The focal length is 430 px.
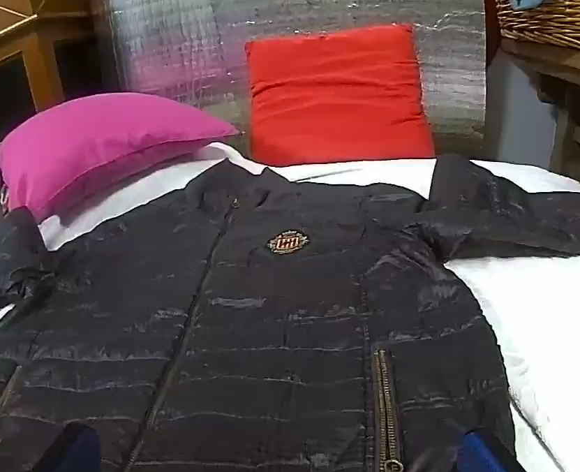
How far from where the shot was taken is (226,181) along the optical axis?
0.684m

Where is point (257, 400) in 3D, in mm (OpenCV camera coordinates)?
(-22, 113, 281)

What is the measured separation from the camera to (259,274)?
0.439 metres

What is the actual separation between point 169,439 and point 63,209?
49.4 centimetres

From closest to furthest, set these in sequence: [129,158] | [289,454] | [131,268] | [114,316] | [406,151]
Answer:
[289,454]
[114,316]
[131,268]
[129,158]
[406,151]

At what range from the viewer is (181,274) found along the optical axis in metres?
0.463

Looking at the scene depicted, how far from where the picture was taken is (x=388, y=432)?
241mm

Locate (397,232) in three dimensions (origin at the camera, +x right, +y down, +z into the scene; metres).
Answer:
(0.111, -0.005, 0.436)

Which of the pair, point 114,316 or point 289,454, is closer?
point 289,454

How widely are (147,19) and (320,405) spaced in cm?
105.9

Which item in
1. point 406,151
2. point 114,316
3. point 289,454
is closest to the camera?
point 289,454

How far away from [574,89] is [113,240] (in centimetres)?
110.1

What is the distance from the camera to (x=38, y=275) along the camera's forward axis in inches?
18.04

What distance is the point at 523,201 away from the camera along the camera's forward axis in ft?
1.692

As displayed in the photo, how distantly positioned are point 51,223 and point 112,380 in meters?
0.461

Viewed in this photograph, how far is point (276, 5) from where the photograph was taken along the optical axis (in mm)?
947

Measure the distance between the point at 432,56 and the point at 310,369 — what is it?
905mm

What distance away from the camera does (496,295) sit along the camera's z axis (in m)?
0.392

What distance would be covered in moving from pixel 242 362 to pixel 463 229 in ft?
0.815

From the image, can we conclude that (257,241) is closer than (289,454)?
No

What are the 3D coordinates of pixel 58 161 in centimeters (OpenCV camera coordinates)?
(-34.3, -12.2, 57.3)

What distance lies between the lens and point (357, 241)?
1.521ft

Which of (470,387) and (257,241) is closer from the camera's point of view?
(470,387)
